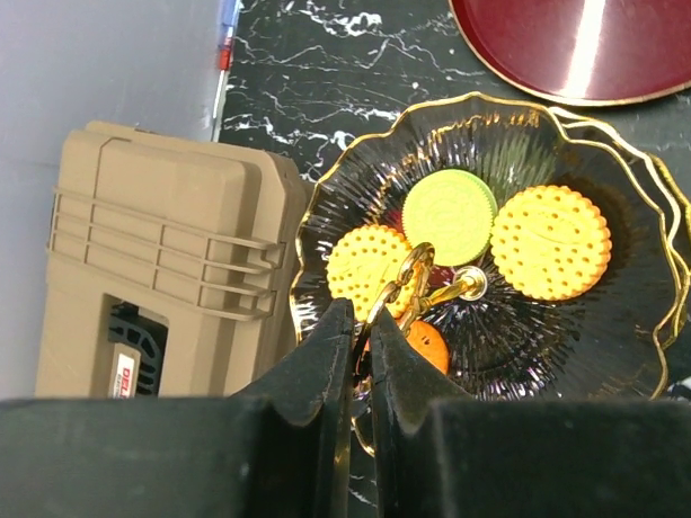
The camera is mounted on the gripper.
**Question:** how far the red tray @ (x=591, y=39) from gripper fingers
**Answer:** 16.0 inches away.

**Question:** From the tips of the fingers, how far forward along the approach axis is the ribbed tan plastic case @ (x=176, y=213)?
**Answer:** 6.9 inches from the fingertips.

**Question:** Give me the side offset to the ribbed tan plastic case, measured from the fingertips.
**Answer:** For the ribbed tan plastic case: 5.6 inches left.

